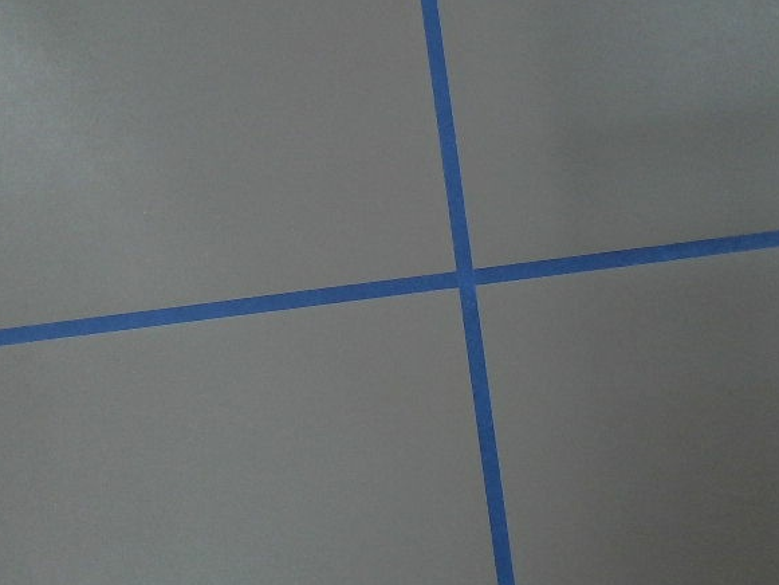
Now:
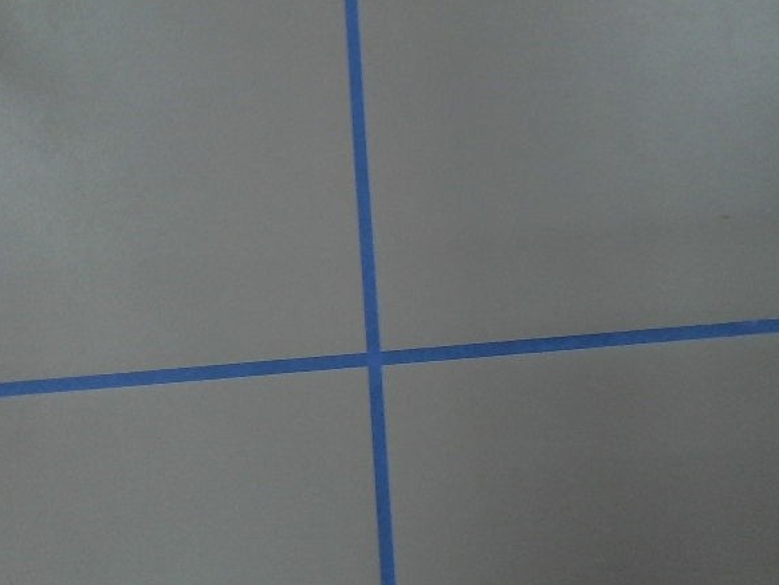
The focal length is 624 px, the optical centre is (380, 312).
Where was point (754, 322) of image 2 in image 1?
out of view
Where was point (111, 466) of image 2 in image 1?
[166, 415]
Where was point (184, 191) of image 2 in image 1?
[227, 87]
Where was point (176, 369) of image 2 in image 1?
[233, 300]
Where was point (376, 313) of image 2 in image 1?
[465, 224]
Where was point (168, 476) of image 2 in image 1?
[233, 425]
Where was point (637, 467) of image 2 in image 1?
[776, 389]
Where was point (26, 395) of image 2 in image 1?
[58, 338]
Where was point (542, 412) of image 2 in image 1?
[665, 331]
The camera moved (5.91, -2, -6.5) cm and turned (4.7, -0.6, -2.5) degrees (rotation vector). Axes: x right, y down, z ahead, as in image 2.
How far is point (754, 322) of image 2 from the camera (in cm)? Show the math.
Match in image 1: out of view, so can't triangulate
Depth by eye ~ 43.0 cm
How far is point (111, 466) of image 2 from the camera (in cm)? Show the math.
Match in image 1: (166, 415)
Lens distortion: small
Corrected for the turn = (166, 415) rotated by (-4.7, 0.6, 2.5) degrees = (164, 458)
Disparity in x = 164 - 111 = 53 px
Pixels from centre = 164 - 380 = -216 px
Depth = (focal length * move right - pixels from centre * move ahead) / disparity = (624 * 5.91 - (-216) * (-6.5)) / 53 = (3687.84 - 1404) / 53 = 2283.84 / 53 = 43.1 cm
